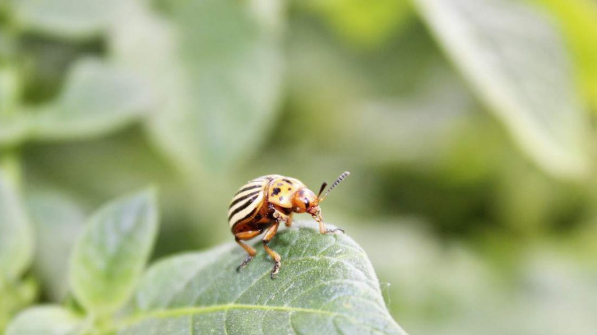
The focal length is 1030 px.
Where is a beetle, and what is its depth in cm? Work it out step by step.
Position in the image: (273, 211)
Edge pixels: (230, 230), (349, 173)
Span in the image = sqrt((349 - 230)^2 + (230 - 173)^2) = 132 px
Real span: about 1.2 cm
Distance = focal length * real span / span in the image = 1030 * 1.2 / 132 = 9.4 cm
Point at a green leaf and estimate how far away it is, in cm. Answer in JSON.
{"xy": [247, 332], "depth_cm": 7.6}
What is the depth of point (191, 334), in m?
0.079
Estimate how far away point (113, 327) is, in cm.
8.7
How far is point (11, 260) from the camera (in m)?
0.093
